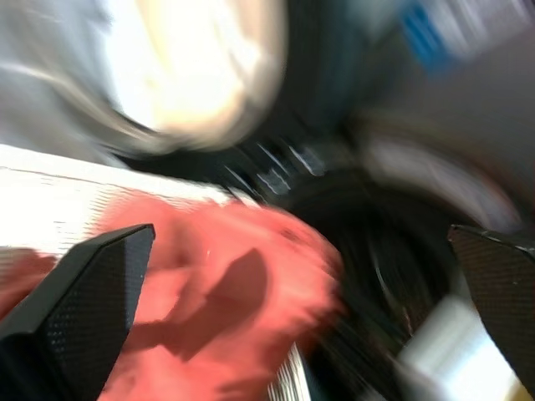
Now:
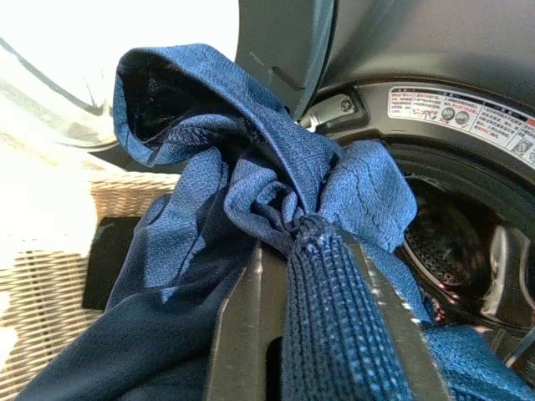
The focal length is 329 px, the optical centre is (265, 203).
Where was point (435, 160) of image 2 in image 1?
[407, 202]
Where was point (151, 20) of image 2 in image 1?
[206, 63]
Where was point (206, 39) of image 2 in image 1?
[244, 83]
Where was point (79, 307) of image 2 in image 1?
hidden
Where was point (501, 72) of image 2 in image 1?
[459, 143]
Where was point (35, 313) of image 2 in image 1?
hidden
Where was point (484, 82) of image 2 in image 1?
[447, 148]
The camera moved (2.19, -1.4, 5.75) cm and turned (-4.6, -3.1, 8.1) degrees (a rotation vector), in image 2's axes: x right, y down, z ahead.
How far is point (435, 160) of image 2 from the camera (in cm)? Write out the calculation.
Same point in image 1: (407, 202)
Lens distortion: small
Without the rotation = (407, 202) rotated by (4.6, 3.1, -8.1) degrees = (426, 153)
Shift in x = 426 − 435 = -9 px, too small to triangulate
Estimated depth ≈ 23.5 cm
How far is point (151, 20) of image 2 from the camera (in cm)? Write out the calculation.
Same point in image 1: (206, 63)
Lens distortion: small
Without the rotation = (206, 63) rotated by (4.6, 3.1, -8.1) degrees = (201, 41)
Shift in x = 201 − 151 = 50 px
Pixels from centre = 201 − 265 = -64 px
Depth = (focal length × move right − pixels from centre × move ahead) ÷ shift = (329 × 2.19 − (-64) × 5.75) ÷ 50 = (720.51 − (-368)) ÷ 50 = 1088.51 ÷ 50 = 21.8 cm
